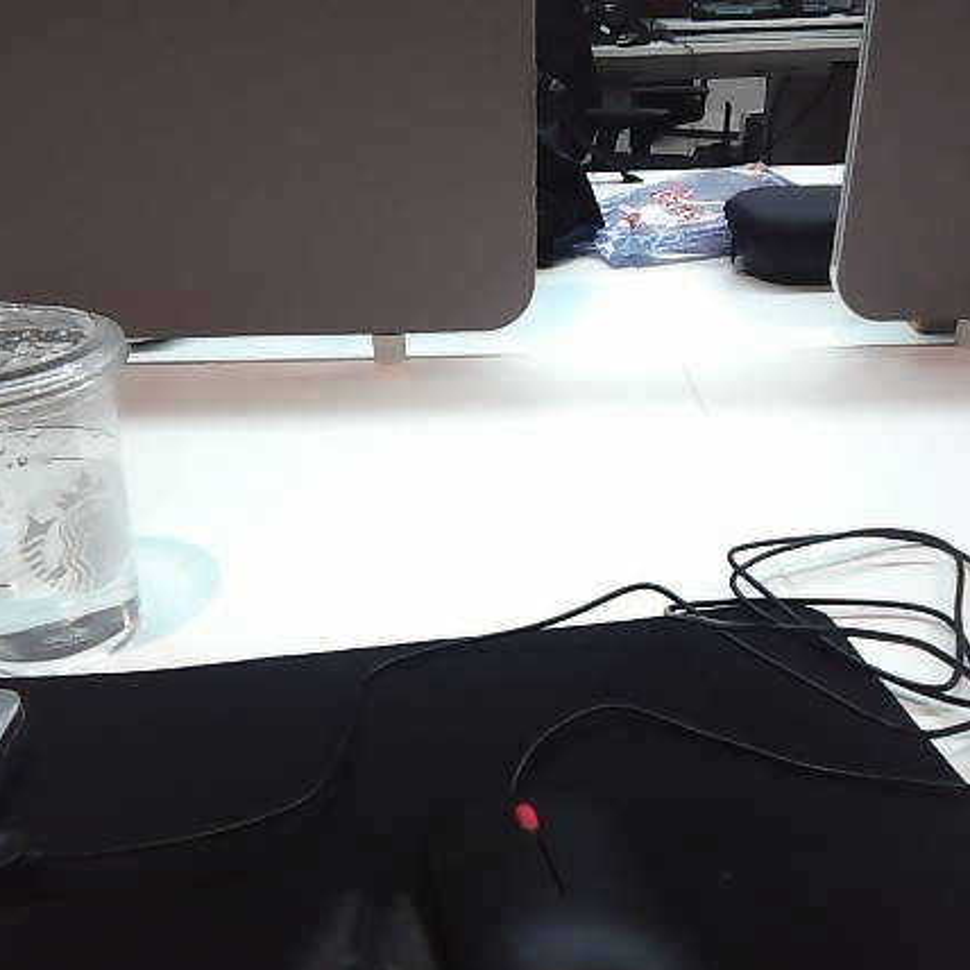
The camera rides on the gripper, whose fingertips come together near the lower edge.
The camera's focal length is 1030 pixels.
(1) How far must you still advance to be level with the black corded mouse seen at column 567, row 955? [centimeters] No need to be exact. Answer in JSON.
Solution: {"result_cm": 9}
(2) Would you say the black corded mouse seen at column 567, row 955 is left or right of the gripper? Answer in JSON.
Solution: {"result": "right"}
